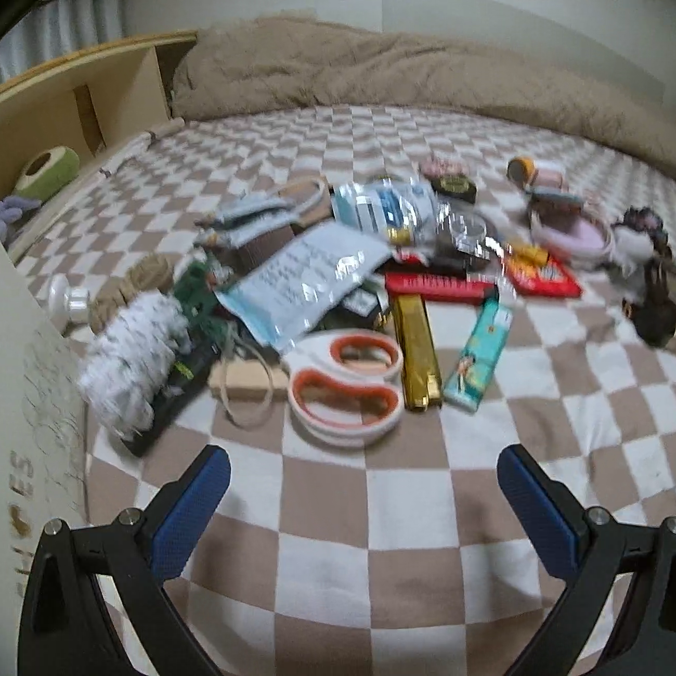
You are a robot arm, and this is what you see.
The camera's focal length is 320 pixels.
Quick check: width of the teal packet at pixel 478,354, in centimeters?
I'd put it at 2.1 cm.
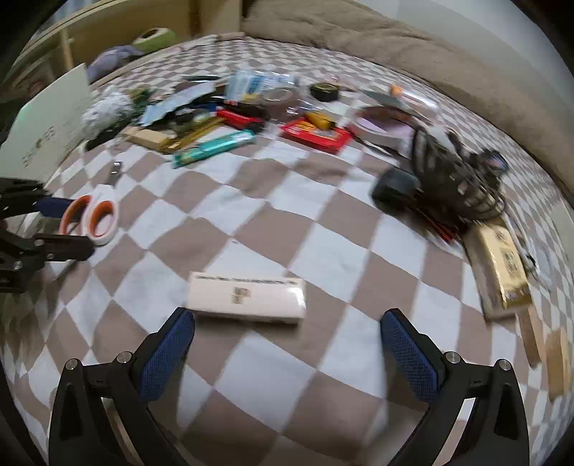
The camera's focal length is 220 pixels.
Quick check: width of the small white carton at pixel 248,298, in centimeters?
I'd put it at 1.9 cm.
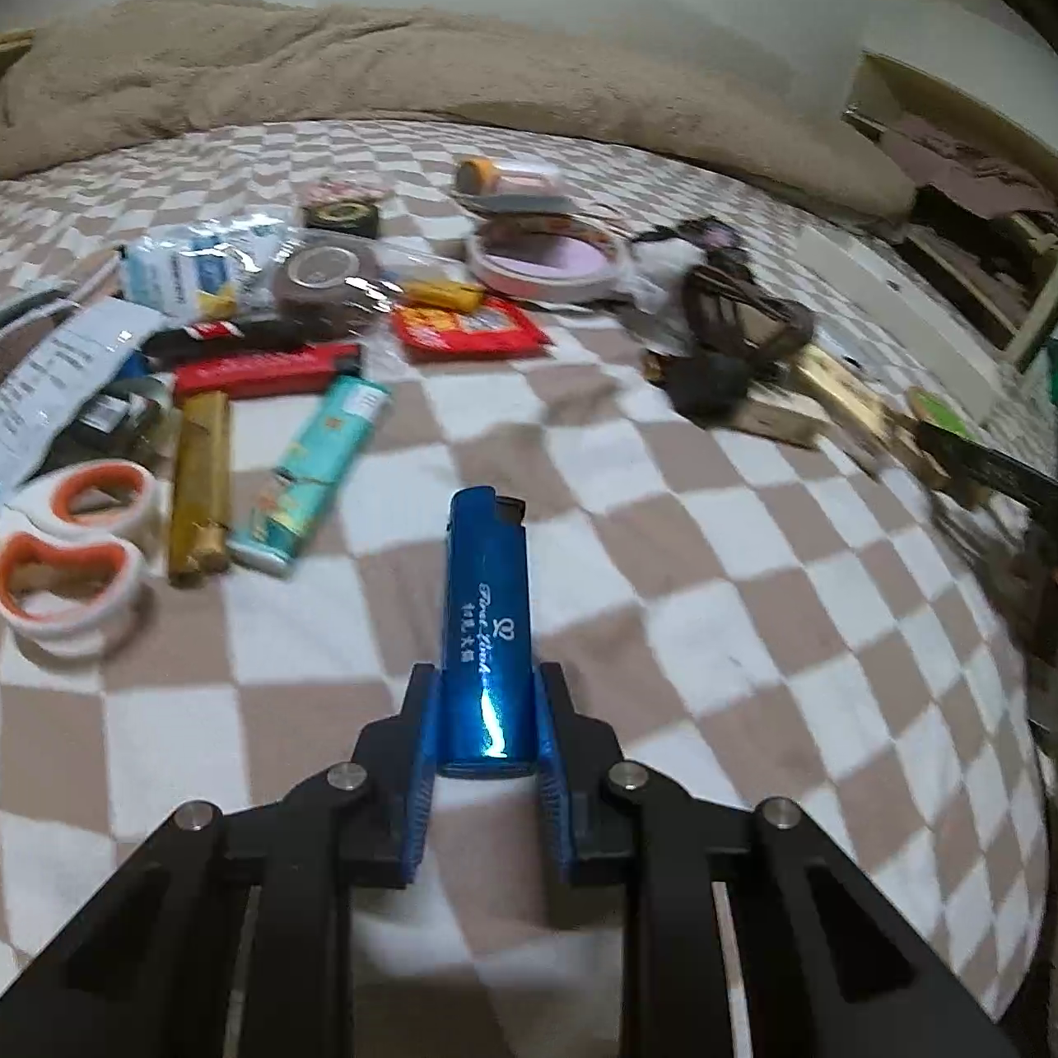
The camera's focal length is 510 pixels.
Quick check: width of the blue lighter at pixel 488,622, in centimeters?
I'd put it at 2.2 cm.
